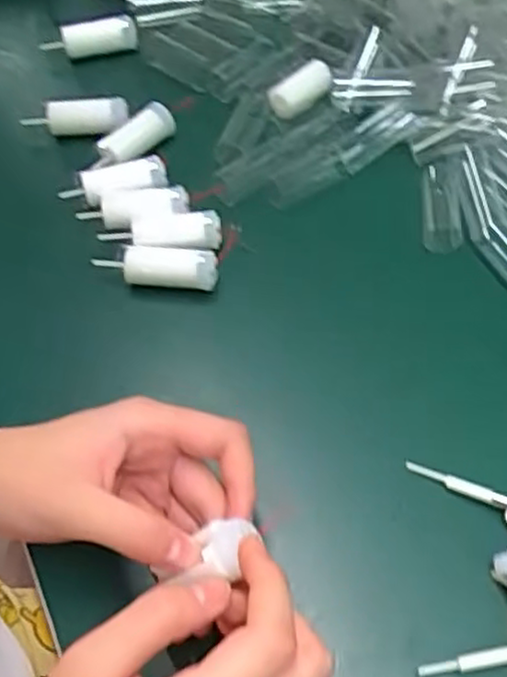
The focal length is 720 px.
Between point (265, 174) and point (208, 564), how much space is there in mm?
249

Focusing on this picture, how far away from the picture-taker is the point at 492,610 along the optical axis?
30.3 cm

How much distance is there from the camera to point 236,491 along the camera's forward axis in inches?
11.24

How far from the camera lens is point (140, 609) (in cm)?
24.0

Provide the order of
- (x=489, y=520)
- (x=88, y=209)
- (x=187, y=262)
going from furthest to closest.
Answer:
1. (x=88, y=209)
2. (x=187, y=262)
3. (x=489, y=520)

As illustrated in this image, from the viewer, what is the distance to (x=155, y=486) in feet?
0.991

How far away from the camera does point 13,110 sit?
24.30 inches

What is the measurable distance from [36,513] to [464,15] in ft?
1.295

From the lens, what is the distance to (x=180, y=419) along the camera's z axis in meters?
0.290

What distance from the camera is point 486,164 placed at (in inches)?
16.74

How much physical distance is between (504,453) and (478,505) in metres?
0.114

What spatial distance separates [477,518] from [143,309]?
48.0 cm

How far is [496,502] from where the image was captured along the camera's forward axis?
317 millimetres

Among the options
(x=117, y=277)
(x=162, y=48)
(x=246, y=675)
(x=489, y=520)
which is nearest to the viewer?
(x=246, y=675)

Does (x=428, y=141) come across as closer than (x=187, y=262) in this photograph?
No

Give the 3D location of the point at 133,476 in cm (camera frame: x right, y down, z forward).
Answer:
(-5.1, 5.9, 30.2)

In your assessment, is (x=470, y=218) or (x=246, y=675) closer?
(x=246, y=675)

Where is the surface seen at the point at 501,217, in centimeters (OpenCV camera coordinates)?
(14.4, -6.9, 41.8)

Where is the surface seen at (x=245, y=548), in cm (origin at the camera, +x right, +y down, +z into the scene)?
(-0.3, 7.5, 25.0)

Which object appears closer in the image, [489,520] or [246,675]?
[246,675]

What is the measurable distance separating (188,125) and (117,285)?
27.8 cm

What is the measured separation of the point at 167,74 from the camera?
51.0cm

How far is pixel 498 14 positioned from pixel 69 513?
392 mm
